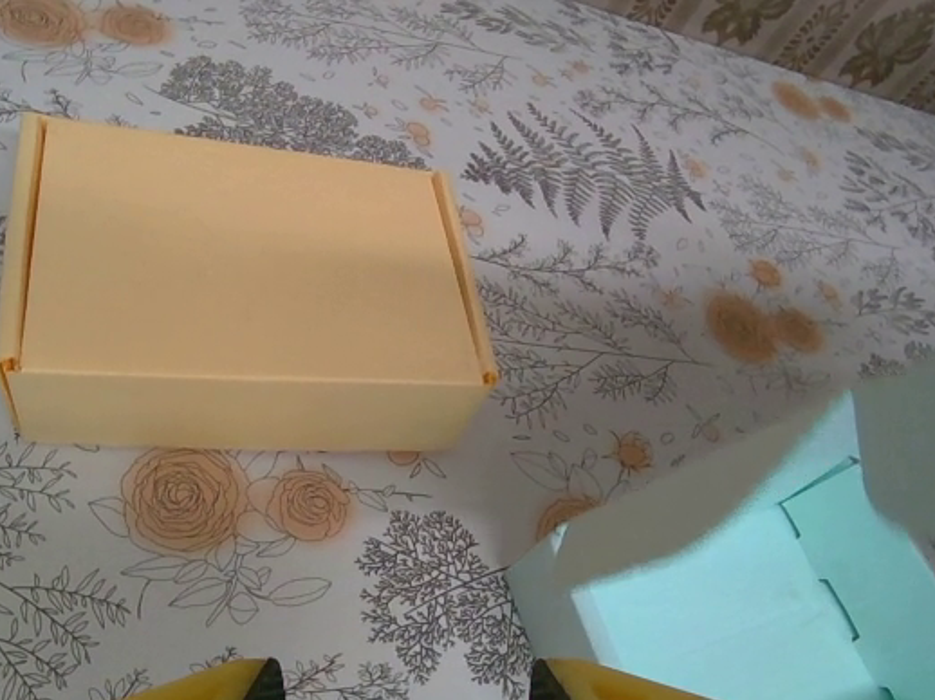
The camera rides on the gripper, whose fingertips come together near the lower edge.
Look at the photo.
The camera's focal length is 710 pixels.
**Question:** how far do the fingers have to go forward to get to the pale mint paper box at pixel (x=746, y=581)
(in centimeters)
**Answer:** 16.1

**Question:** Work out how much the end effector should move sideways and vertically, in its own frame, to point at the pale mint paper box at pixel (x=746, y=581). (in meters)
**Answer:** 0.141 to the right, then 0.106 down

